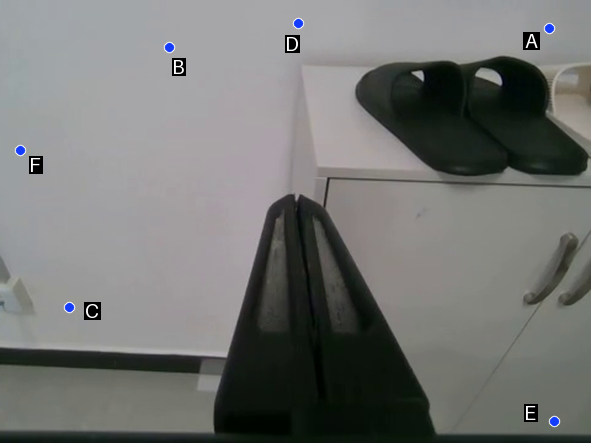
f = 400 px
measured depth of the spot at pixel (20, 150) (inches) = 19.5
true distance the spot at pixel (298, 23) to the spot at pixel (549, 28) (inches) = 11.2
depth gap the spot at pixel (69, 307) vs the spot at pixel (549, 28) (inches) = 8.0
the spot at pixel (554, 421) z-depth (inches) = 20.5
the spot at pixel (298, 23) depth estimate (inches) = 17.4
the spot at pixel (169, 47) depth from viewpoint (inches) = 17.4
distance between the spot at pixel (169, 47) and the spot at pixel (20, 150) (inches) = 9.8
